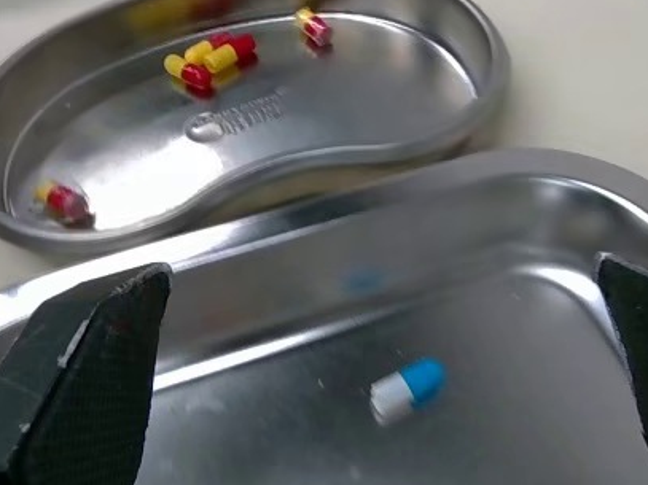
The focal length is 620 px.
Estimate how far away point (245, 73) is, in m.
0.244
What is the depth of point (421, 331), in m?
0.170
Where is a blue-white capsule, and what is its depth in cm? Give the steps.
Pixel: (408, 388)
Edge pixels: (372, 407), (443, 371)
Size in the image = √((443 - 372)² + (407 - 371)²) = 80 px
Physical size ≈ 2.1 cm
Distance from the camera = focal length × physical size / size in the image = 620 × 2.1 / 80 = 16.3 cm
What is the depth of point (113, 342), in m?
0.076
